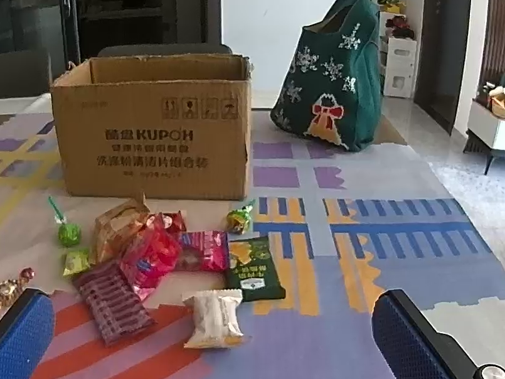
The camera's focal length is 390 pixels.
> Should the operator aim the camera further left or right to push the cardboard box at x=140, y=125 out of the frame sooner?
Right
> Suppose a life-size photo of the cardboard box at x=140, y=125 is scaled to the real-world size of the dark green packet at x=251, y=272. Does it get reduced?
Yes
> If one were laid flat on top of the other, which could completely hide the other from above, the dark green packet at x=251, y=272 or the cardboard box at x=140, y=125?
The cardboard box
